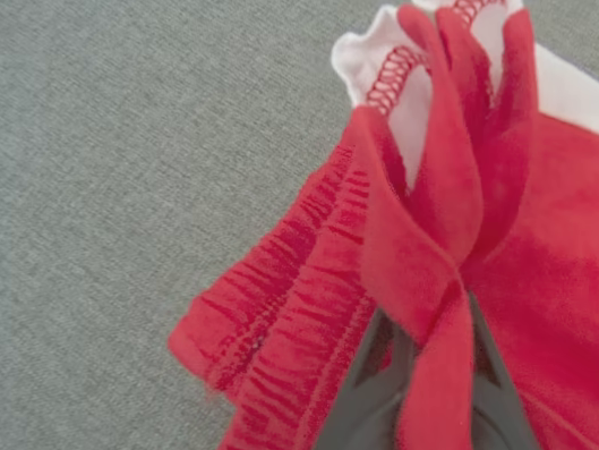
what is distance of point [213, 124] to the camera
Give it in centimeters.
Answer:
19.4 centimeters.
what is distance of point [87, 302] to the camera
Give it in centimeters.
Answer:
18.0 centimeters.
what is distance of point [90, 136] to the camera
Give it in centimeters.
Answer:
19.9 centimeters.
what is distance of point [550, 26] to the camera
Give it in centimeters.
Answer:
19.1 centimeters.
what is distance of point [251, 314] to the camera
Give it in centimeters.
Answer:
13.6 centimeters.
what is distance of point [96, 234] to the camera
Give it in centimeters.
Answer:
18.7 centimeters.
